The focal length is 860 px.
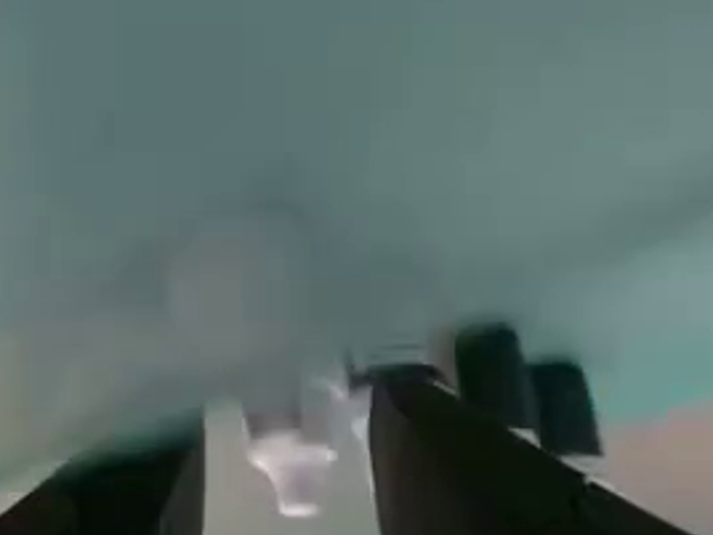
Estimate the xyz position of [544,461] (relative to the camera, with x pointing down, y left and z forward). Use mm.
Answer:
(17, -16, 80)

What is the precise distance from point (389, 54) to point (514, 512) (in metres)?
0.065

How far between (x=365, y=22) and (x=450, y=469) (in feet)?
0.189

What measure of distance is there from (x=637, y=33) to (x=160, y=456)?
8.3 centimetres

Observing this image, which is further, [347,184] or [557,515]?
[347,184]

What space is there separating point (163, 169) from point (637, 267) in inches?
3.68

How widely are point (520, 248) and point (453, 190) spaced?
0.024 m

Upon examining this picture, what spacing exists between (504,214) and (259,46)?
0.189 feet

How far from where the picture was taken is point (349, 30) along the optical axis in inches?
4.32

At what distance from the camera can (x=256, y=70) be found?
0.113 m

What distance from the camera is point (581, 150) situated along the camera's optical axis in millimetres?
138

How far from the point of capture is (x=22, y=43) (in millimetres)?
103

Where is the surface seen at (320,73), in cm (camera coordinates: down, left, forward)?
(-2.6, 0.5, 11.5)

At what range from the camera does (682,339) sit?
0.201 m

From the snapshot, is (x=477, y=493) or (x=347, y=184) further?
(x=347, y=184)

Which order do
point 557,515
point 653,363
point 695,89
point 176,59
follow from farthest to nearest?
point 653,363 → point 695,89 → point 176,59 → point 557,515

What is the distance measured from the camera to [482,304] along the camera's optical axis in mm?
174

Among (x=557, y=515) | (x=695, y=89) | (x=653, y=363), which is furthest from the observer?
(x=653, y=363)

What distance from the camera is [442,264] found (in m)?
0.159

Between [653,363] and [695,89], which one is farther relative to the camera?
[653,363]

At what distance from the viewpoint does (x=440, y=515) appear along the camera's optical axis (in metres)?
0.082

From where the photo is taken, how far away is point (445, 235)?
152mm

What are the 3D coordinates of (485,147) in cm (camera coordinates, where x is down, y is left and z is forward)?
(-1.8, -1.9, 13.4)
